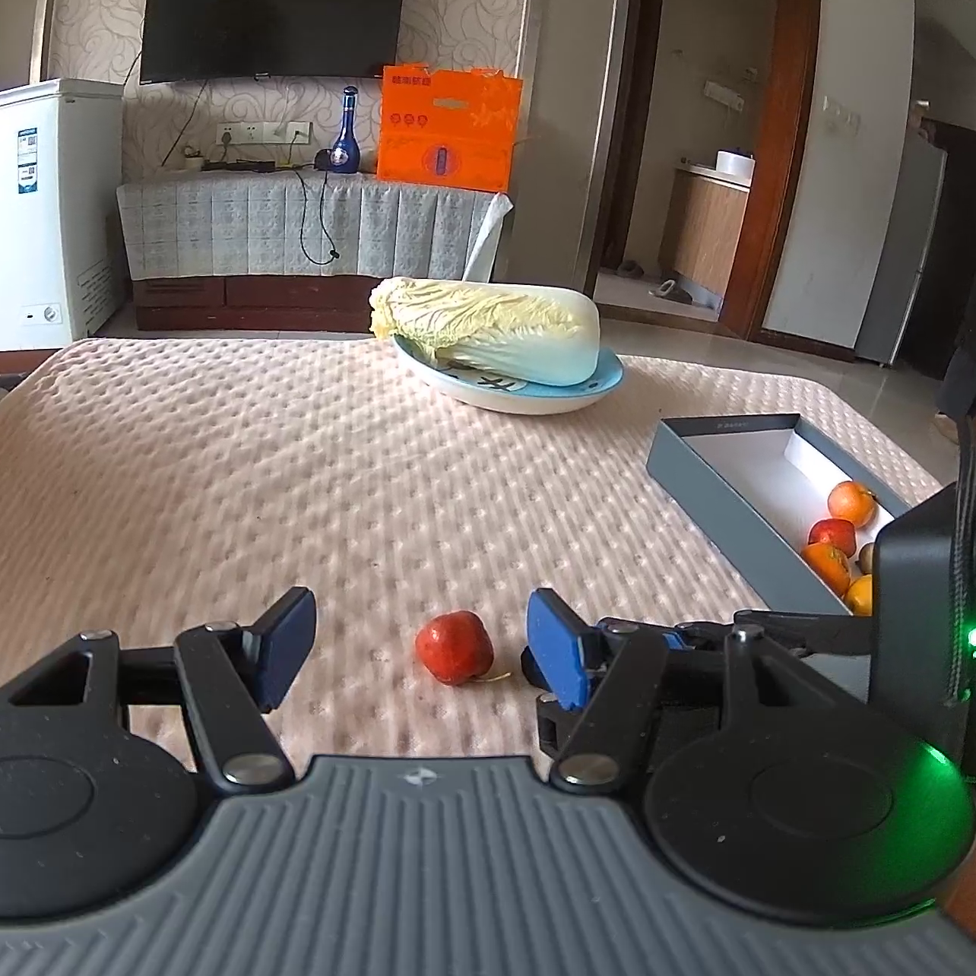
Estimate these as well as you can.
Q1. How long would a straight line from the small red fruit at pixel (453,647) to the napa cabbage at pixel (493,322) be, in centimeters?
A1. ~30.1 cm

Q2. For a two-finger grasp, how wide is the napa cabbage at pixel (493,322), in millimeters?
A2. ~78 mm

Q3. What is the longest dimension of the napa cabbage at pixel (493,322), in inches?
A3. ~7.7 in

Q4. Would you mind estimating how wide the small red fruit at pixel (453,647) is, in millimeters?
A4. ~31 mm

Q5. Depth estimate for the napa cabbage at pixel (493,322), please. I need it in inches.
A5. ~17.7 in

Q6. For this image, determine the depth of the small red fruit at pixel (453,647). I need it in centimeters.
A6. ~22.1 cm

